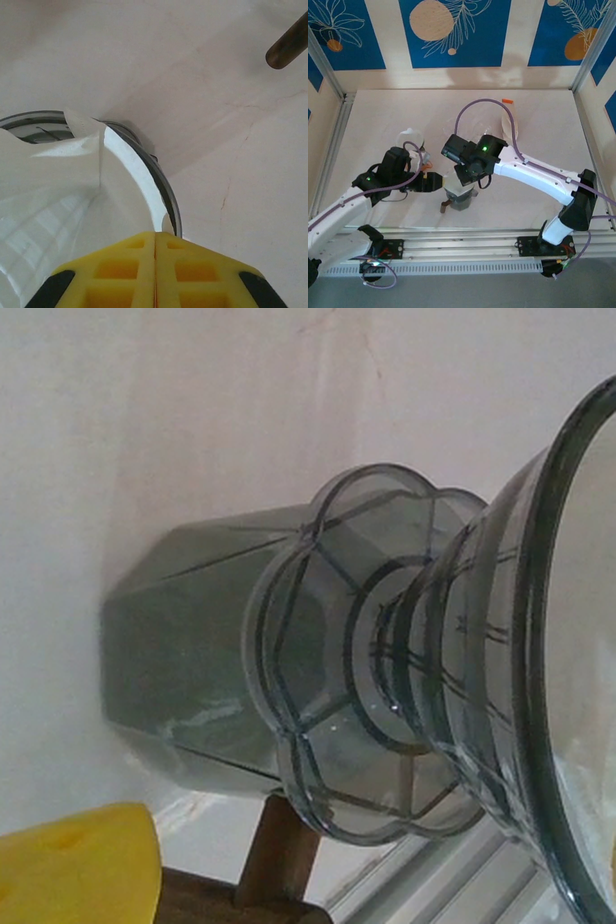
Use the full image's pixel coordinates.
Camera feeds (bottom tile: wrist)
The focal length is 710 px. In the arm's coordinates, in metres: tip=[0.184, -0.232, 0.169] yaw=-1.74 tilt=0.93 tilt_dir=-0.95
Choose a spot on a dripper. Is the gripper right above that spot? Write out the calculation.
Dripper: pixel (492, 633)
Going straight down, the gripper lands at: (27, 760)
Offset right in the image ≈ 0.016 m
Offset up in the image ≈ 0.028 m
Image right, in the arm's axes = (cos(yaw), sin(yaw)) = (cos(-1.74), sin(-1.74)) = (-0.168, -0.986)
Image up, in the arm's axes = (-sin(yaw), cos(yaw)) = (0.986, -0.168)
Move = offset right * image right + offset up * image up = 0.016 * (-0.168, -0.986) + 0.028 * (0.986, -0.168) = (0.025, -0.020) m
Goal = tip + move = (0.184, -0.232) + (0.025, -0.020) = (0.209, -0.252) m
Length of the move = sqrt(0.025^2 + (-0.020)^2) = 0.032 m
Lined up (within 0.02 m)? 0.032 >= 0.02, so no
